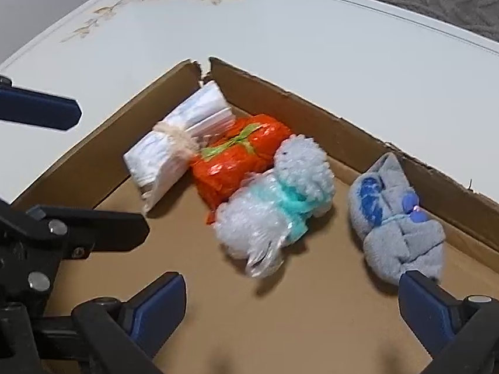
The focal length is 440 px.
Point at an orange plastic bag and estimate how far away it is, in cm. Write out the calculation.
Pixel: (244, 150)
Endpoints: (199, 193), (277, 120)
Apparent size = √((277 - 199)² + (193 - 120)²) = 107 px
Actual size ≈ 6.7 cm
Distance = focal length · actual size / apparent size = 440 · 6.7 / 107 = 27.6 cm
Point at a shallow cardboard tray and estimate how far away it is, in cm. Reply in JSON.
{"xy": [318, 329], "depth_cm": 22.4}
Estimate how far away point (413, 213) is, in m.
0.22
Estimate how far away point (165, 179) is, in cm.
26.8
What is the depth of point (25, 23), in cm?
108.4
